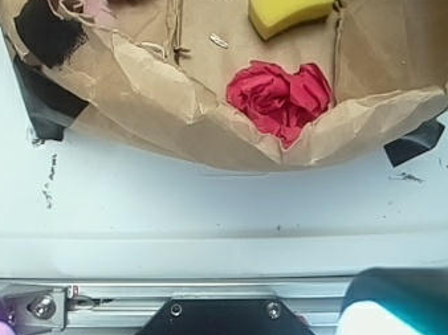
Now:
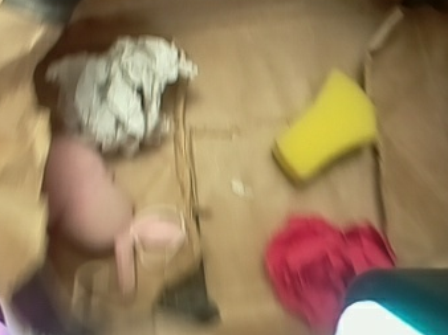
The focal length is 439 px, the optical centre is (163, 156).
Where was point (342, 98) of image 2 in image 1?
out of view
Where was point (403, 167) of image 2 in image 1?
[361, 43]
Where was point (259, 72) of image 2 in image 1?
out of view
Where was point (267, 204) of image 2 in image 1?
[238, 57]
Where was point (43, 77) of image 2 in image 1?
out of view
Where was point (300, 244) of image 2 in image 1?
[255, 79]
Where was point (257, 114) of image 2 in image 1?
out of view
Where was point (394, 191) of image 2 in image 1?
[349, 60]
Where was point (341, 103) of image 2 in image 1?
out of view
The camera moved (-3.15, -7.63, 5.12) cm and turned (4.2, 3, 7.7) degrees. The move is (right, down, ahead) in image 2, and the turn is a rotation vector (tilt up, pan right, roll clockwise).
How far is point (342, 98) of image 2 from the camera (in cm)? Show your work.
In image 1: out of view, so can't triangulate
Depth ≈ 22.6 cm
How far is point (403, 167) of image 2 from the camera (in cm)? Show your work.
In image 1: (361, 43)
Lens distortion: too large to triangulate
Depth ≈ 24.8 cm
